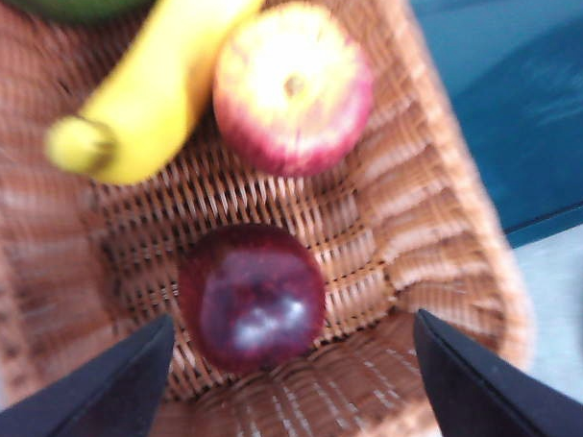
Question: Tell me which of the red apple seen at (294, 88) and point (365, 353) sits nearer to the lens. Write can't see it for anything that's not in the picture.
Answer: The red apple seen at (294, 88)

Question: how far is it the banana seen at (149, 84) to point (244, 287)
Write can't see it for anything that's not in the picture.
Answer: 9.1 cm

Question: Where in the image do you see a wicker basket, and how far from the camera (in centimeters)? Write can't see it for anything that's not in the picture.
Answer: (441, 209), 19.8 cm

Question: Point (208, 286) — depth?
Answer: 16.3 cm

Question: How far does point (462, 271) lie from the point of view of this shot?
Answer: 19.6 cm

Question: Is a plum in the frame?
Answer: Yes

